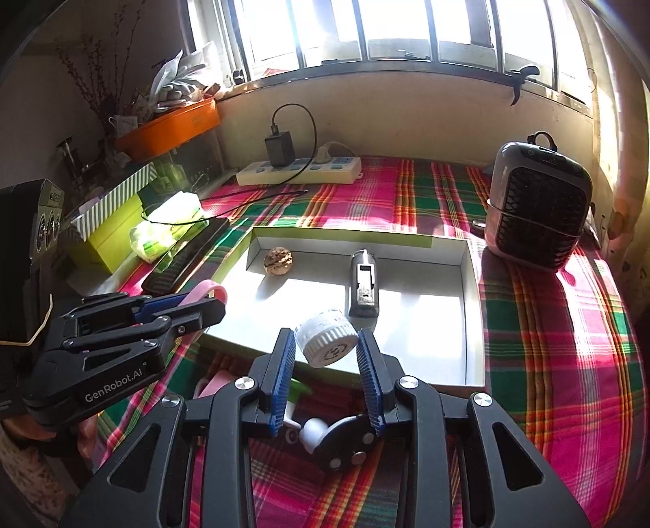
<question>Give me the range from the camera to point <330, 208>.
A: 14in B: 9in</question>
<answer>A</answer>
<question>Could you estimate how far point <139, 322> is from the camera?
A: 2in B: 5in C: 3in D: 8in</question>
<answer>B</answer>
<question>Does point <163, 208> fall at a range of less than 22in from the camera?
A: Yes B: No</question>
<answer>A</answer>
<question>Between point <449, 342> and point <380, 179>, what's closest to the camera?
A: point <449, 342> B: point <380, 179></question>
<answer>A</answer>
